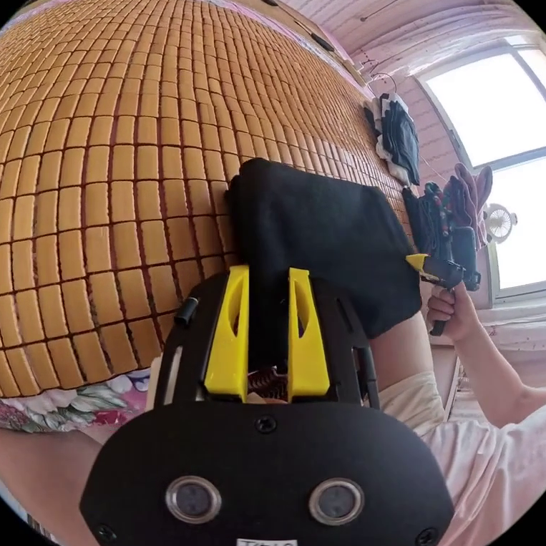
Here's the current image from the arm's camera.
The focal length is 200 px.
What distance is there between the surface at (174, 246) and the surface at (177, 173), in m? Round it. 0.08 meters
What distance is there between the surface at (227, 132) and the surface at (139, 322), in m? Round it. 0.24 meters
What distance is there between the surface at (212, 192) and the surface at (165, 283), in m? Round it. 0.11 meters
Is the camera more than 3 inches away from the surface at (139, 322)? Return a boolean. True
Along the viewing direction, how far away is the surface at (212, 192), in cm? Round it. 20 centimeters
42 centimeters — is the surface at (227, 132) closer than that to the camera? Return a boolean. True
